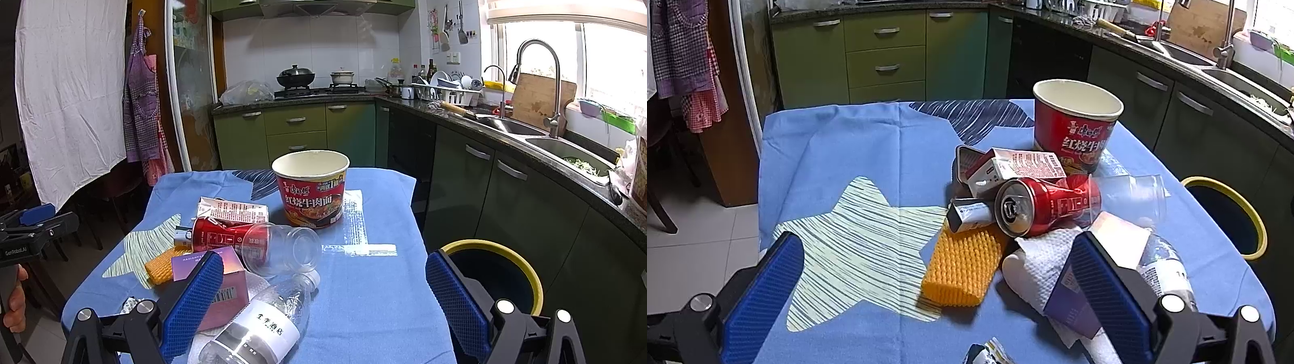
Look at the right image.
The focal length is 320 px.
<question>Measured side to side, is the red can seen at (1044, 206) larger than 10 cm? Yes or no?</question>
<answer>No</answer>
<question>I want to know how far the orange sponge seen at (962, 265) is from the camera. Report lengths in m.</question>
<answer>I'd say 0.272 m.</answer>
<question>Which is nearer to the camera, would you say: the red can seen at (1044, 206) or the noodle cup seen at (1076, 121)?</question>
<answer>Looks like the red can.</answer>
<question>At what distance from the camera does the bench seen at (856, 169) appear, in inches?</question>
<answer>It's roughly 17.5 in from the lens.</answer>
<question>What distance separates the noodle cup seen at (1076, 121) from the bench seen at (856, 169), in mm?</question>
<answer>305 mm or so.</answer>
